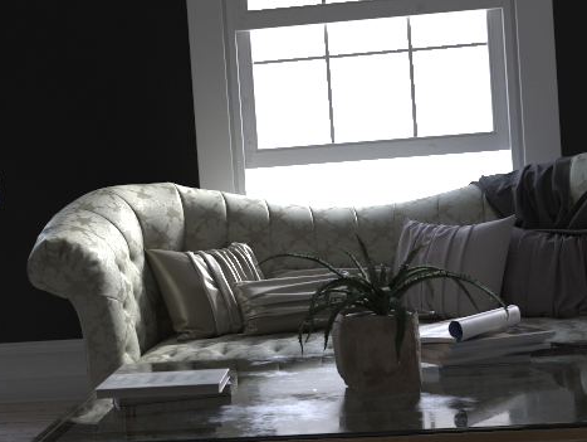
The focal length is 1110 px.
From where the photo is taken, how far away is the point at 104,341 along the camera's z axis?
4.32 m

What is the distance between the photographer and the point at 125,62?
19.5 feet

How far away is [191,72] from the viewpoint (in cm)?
580

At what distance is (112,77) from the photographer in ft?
19.5

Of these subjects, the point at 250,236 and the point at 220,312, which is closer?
the point at 220,312

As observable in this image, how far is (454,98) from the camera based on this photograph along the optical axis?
19.2 feet

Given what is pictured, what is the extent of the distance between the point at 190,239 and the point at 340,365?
8.46 ft

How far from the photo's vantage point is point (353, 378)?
264 centimetres

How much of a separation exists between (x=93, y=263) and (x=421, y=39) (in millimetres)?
2360

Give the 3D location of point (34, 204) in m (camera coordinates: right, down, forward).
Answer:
(-1.41, -0.09, 5.99)

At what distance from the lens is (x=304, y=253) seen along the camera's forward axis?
5.22 metres

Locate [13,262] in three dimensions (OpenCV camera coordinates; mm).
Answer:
(-1535, 227, 6010)

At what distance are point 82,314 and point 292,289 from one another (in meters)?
0.95

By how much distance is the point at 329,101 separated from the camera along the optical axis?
5870 millimetres

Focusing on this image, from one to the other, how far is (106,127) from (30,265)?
5.80 ft

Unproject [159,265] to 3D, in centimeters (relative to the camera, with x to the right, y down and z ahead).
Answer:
(-60, 19, 490)

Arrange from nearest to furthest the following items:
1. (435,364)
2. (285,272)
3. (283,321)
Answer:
(435,364) < (283,321) < (285,272)

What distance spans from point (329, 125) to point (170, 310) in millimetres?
1547

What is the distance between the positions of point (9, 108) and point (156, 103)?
0.81 m

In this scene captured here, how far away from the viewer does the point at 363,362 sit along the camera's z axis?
262cm

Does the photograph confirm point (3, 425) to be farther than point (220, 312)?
Yes

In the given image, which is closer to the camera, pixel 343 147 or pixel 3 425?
pixel 3 425

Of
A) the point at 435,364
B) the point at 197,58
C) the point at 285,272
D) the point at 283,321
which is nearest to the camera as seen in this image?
the point at 435,364
